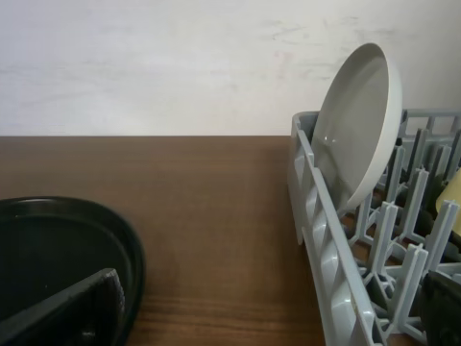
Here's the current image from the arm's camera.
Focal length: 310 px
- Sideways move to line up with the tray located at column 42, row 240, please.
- Left by 10.4 inches.
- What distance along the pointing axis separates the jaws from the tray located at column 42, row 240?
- 8.6 inches.
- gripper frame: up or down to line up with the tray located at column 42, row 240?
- Down.
